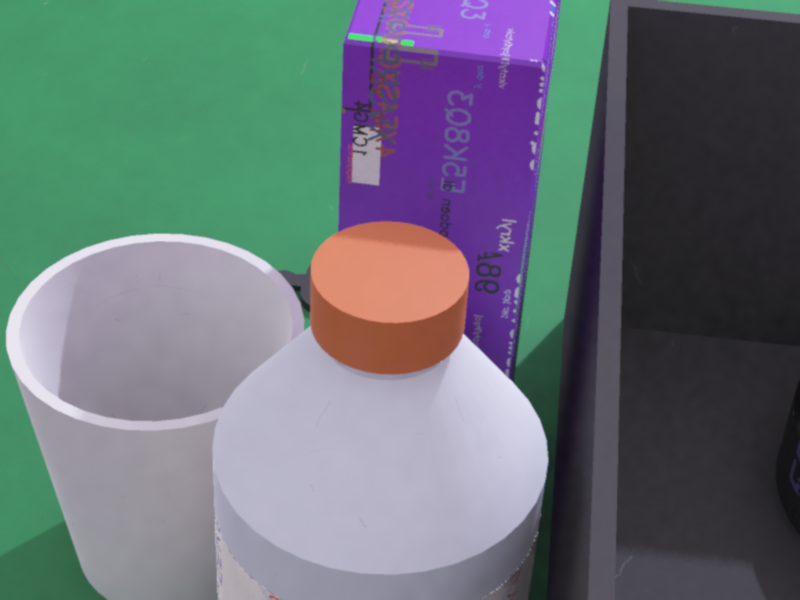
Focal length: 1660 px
sensor-to-spot at (160, 281) distance (millimetres)	440
sensor-to-cup at (143, 364) distance (millimetres)	453
viewer distance to the spot at (589, 56) (millimetres)	663
